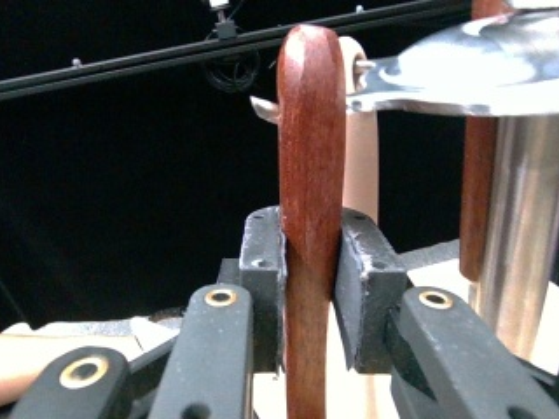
Q: Point (226, 166) closer than 500 mm to the lens?
A: No
Q: Let me know the depth of the dark wooden spoon at (310, 149). Give it in millimeters. No need to be exact.
A: 82 mm
Q: Report the point-to-point distance between point (360, 297) and the dark wooden spoon at (310, 149). Give it in millimeters. No need to be exact.
A: 32 mm
